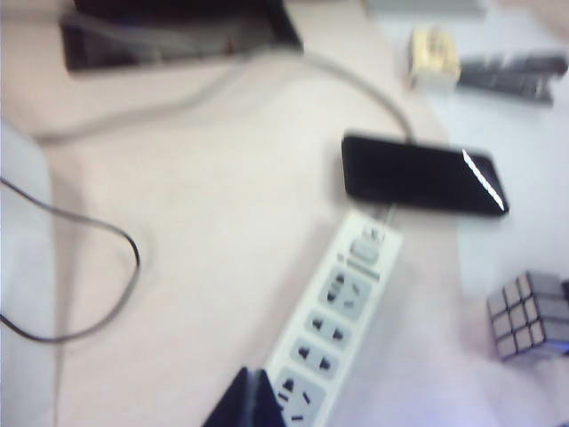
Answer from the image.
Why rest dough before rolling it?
Resting relaxes the gluten, so the dough rolls out without springing back.
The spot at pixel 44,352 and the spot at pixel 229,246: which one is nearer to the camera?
The spot at pixel 44,352.
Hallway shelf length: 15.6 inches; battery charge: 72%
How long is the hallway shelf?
15.6 inches
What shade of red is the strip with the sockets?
White
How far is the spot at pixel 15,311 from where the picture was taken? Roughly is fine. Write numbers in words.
Twenty-eight centimetres.
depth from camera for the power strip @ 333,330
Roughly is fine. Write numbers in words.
Thirty centimetres.
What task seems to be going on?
The gripper seems to be reaching toward the power strip, though the exact goal isn't clear.
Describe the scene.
A blurry view looks down on a pale surface where a white power strip lies at an angle near a flat black object that looks like a phone. A cube with a grid pattern sits at the right, and cables run across the left and top. A dark pointed shape, probably the gripper, pokes in at the bottom edge.
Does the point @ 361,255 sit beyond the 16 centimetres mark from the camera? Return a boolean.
True
